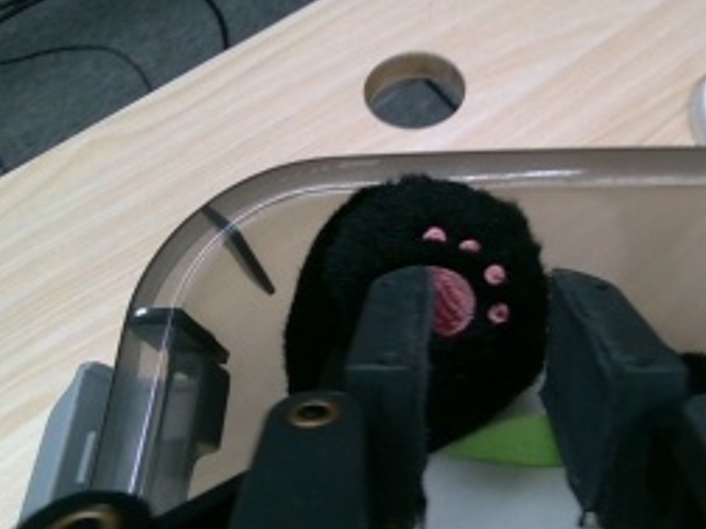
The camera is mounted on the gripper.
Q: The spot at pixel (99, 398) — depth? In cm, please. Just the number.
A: 12.7
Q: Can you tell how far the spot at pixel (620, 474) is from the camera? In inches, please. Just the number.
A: 2.8
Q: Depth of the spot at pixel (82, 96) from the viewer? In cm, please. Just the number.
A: 121.5
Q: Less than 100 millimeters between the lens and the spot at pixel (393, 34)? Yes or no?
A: No
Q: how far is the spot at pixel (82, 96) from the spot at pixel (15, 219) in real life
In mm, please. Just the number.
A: 1021
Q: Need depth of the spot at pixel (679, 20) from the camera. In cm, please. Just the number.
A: 30.1
